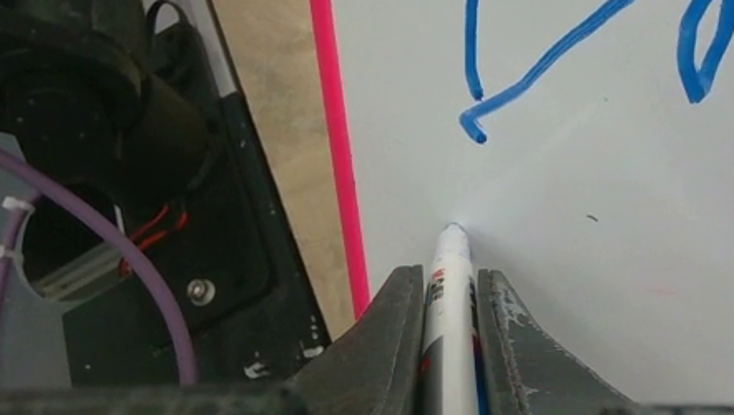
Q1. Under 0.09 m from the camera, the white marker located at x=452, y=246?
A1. no

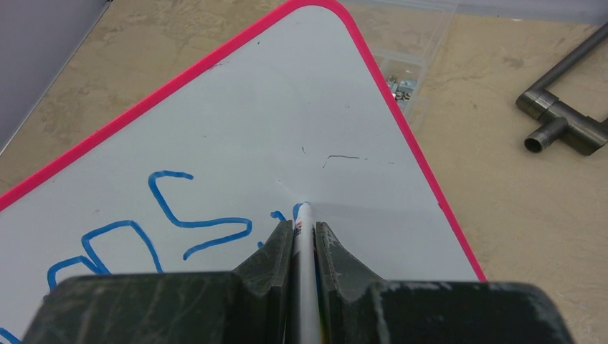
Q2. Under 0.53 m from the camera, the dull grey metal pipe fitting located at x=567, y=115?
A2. yes

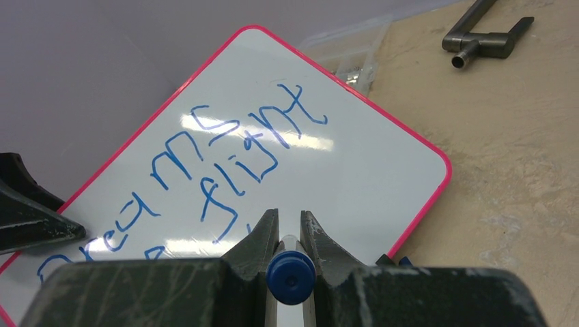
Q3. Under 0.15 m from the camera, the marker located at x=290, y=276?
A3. yes

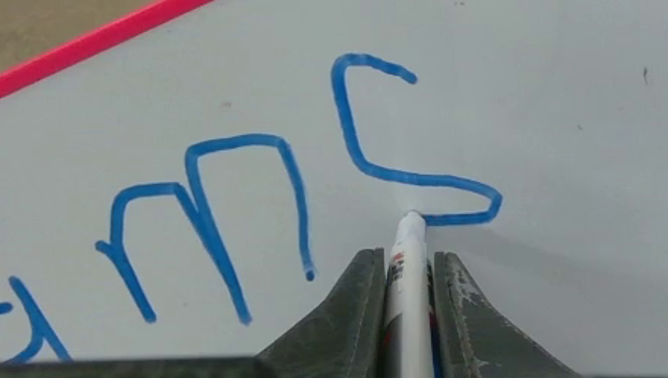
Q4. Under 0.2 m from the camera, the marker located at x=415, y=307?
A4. yes

